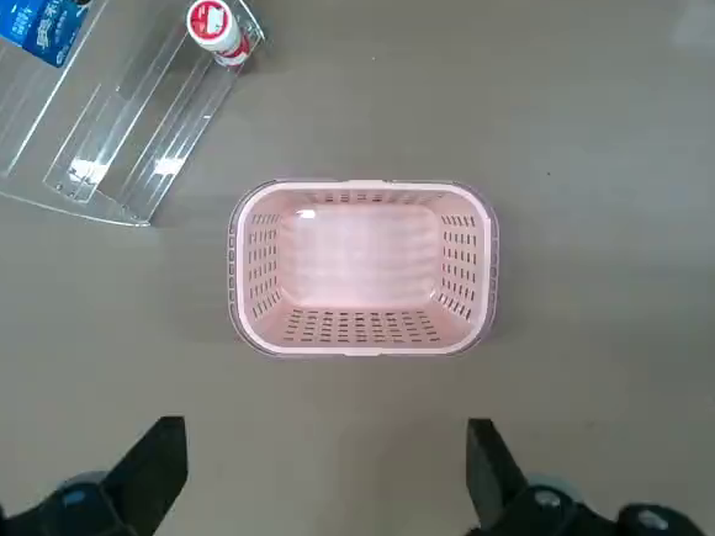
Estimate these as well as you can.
Query: In this picture, how far from the camera is the pink lattice basket located at 364,333, in centimeters? Round it. Write numbers in words.
Result: sixty-one centimetres
Query: Any idea how far the pink lattice basket located at 364,333 is from point 673,187, in centimeters? Round it. Write numbers in words.
Result: fifty-one centimetres
Query: Compute the depth of point 633,251 in camera coordinates. In centimeters, please. Round it. Write numbers in words.
Result: seventy-two centimetres
Query: Guess how far point 365,231 is from the lens. In centimeters, please. Round it. Write numbers in words.
Result: seventy centimetres
Query: How long would a straight line from point 462,408 to point 535,83 be, in centimeters? Round it. Write numbers in words.
Result: forty-nine centimetres
Query: Need depth of point 173,136 from the camera. In centimeters, please. Round it. Write numbers in words.
Result: sixty-eight centimetres
